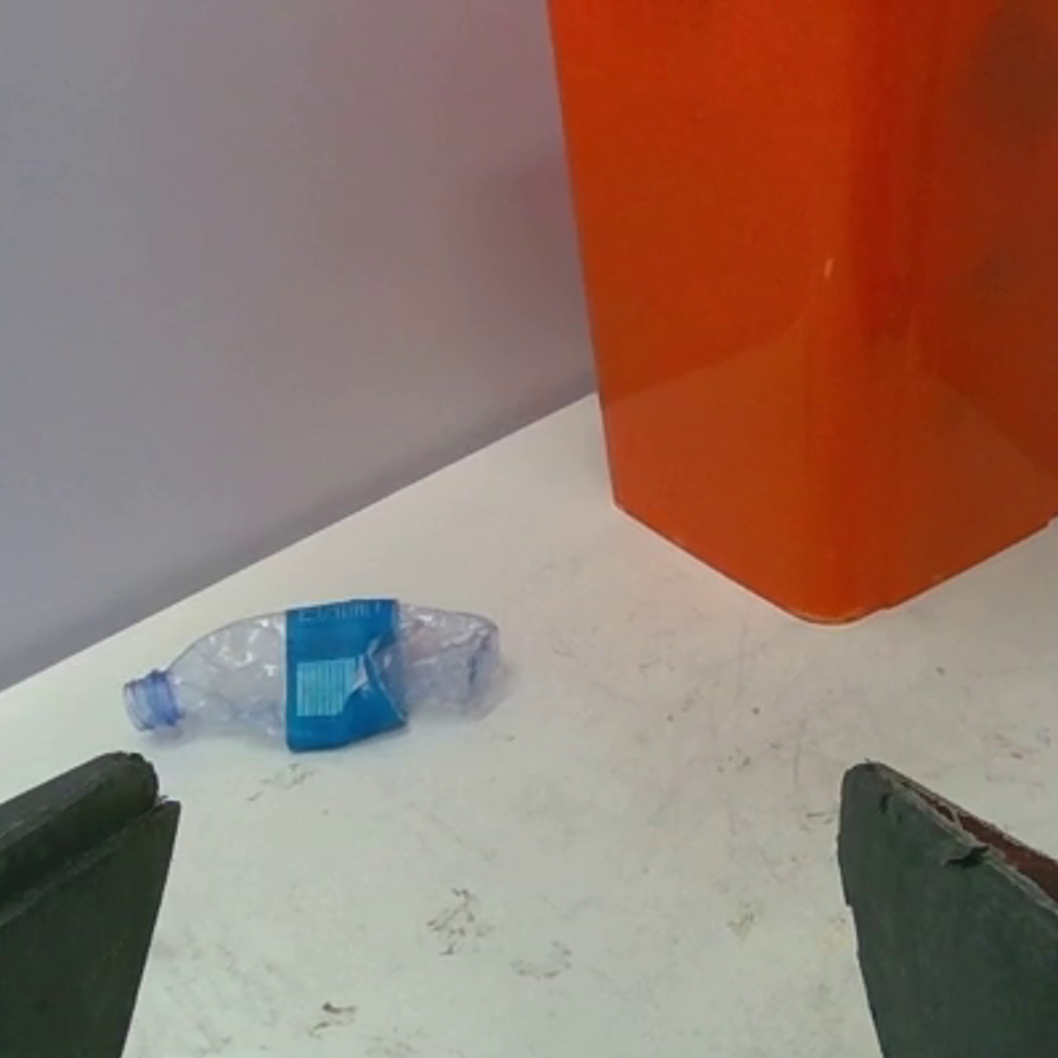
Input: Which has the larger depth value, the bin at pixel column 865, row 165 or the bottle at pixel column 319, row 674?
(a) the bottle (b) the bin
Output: a
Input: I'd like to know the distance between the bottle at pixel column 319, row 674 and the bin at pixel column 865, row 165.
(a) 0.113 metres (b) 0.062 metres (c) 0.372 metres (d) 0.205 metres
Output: c
